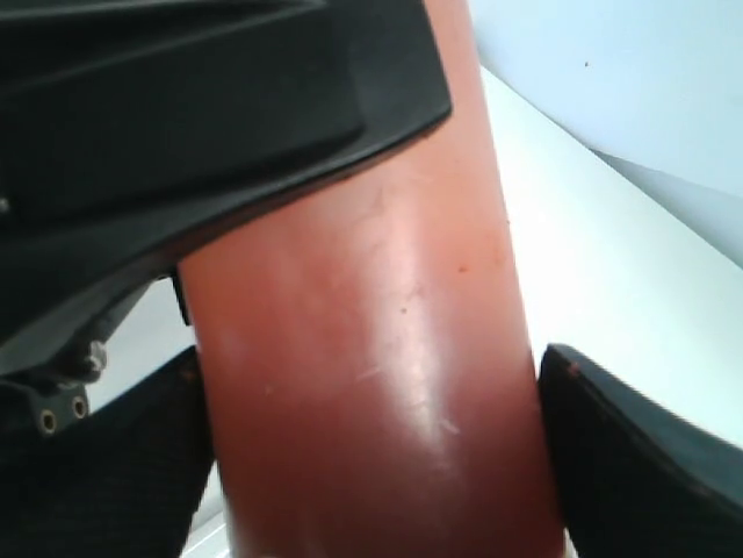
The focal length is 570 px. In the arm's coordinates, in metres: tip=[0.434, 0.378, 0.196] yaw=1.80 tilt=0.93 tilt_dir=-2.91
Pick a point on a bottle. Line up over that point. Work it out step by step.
Bottle: pixel (372, 384)
Going straight down, the gripper lands at: (377, 416)
Offset right in the image: about -0.002 m
Offset up in the image: about -0.007 m (measured parallel to the ground, though from here the point appears above the landing spot)
Image right, in the arm's axes = (cos(yaw), sin(yaw)) = (cos(1.80), sin(1.80)) = (-0.227, 0.974)
Image up, in the arm's axes = (-sin(yaw), cos(yaw)) = (-0.974, -0.227)
Move = offset right * image right + offset up * image up = -0.002 * (-0.227, 0.974) + (-0.007) * (-0.974, -0.227) = (0.007, 0.000) m
Goal = tip + move = (0.434, 0.378) + (0.007, 0.000) = (0.441, 0.378) m
Length of the move = sqrt(0.007^2 + 0.000^2) = 0.007 m
Lined up to begin with (within 0.02 m)? 0.007 < 0.02, so yes
